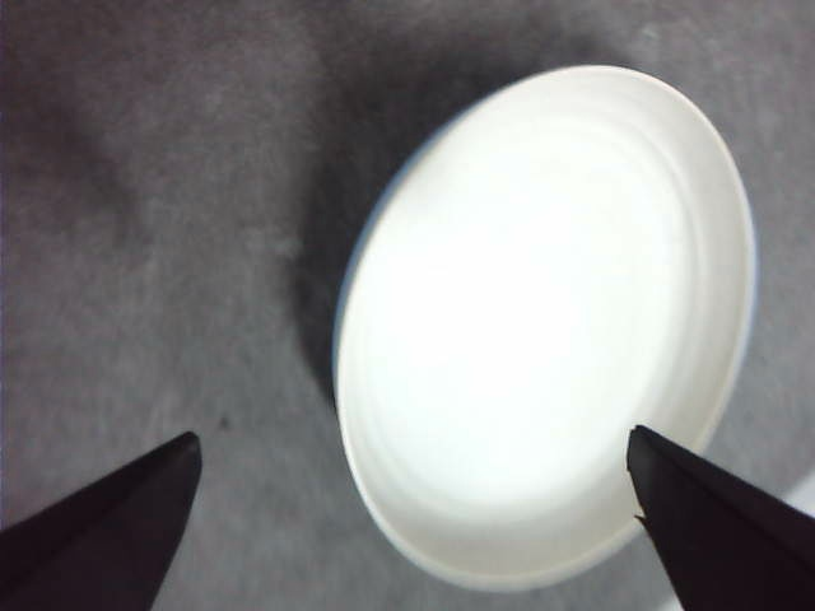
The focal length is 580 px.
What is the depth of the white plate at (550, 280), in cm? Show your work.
True size ≈ 20.4 cm
Edge pixels: (430, 572), (653, 77)
Size in the image = √((653 − 430)² + (572 − 77)²) = 543 px
Depth = focal length × true size / size in the image = 580 × 20.4 / 543 = 21.8 cm
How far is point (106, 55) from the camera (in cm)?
17.1
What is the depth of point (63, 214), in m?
0.18
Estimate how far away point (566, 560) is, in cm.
25.5
